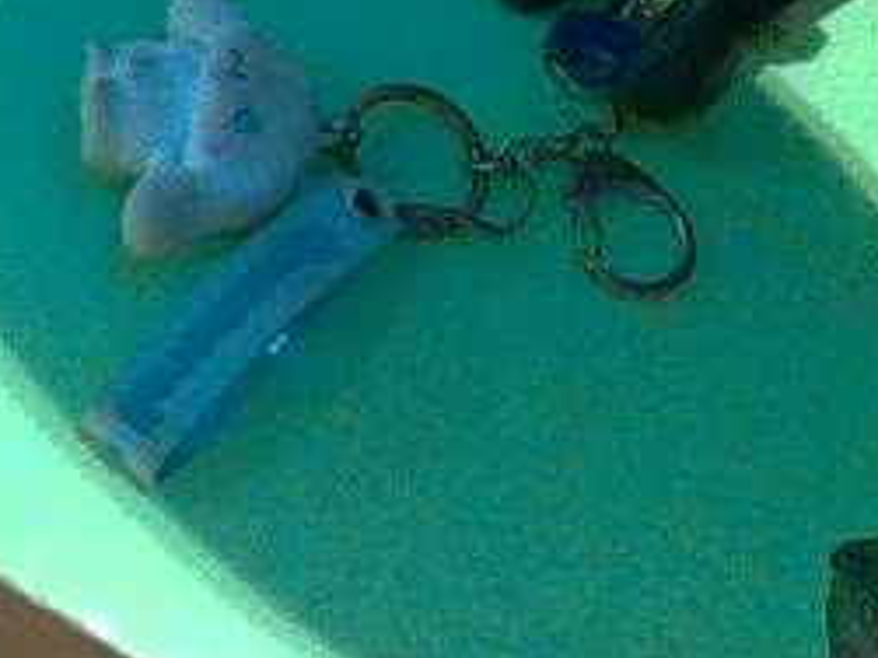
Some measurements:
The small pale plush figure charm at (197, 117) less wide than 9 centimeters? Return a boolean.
True
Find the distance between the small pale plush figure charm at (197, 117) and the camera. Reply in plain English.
I'd say 21.4 centimeters.
